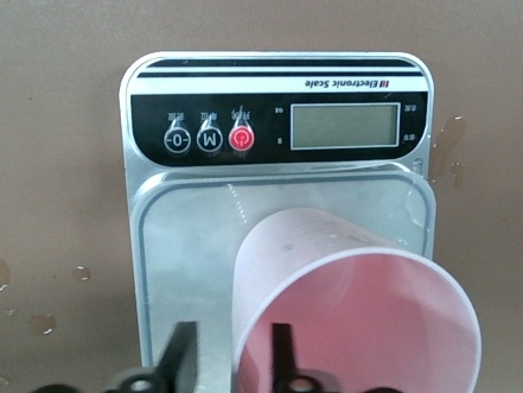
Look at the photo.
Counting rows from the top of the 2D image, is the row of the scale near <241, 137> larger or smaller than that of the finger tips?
smaller
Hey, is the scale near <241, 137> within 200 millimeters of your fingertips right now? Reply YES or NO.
YES
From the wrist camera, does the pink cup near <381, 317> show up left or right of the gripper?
right
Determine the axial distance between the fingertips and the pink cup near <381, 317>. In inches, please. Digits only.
1.5
